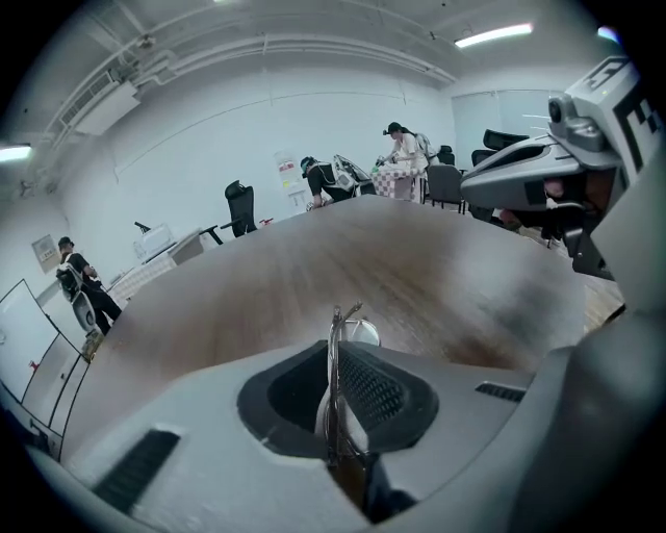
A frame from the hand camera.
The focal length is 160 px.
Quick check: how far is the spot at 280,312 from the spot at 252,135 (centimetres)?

247.0 cm.

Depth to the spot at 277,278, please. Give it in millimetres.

273 mm.

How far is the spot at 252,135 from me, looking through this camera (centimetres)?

161.0 cm.

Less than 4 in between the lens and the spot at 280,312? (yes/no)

No.

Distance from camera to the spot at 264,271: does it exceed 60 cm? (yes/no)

No.

